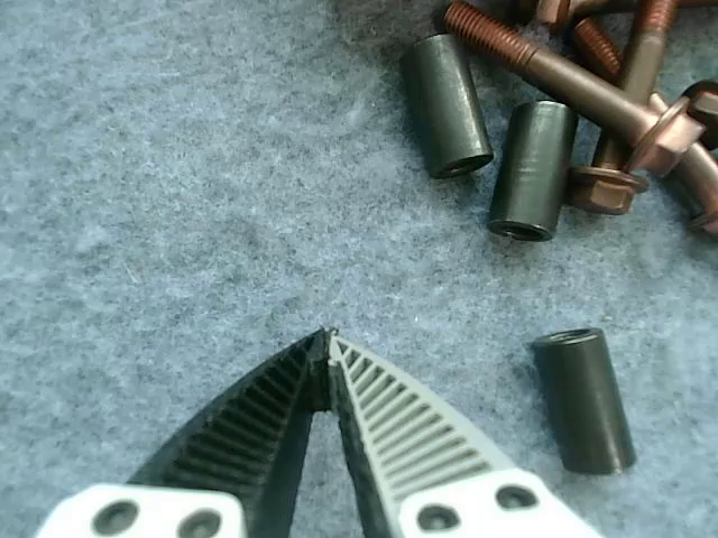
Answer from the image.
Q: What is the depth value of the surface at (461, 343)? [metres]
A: The surface at (461, 343) sits about 0.140 metres away.
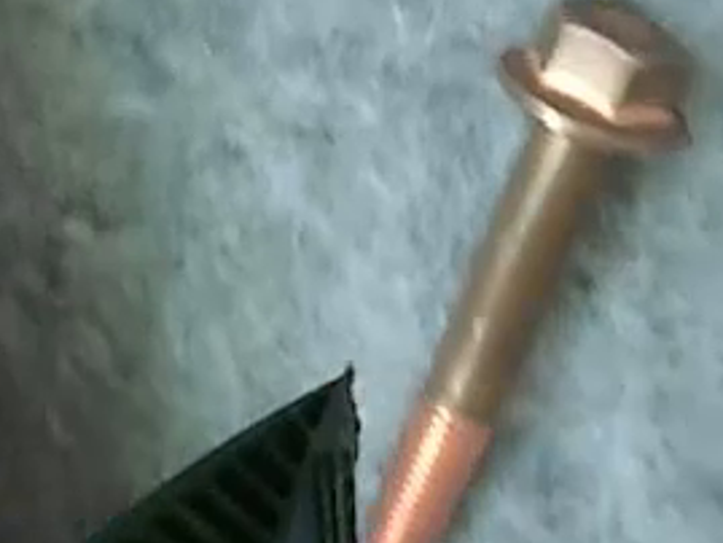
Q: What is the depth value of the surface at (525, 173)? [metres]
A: The surface at (525, 173) sits about 0.131 metres away.
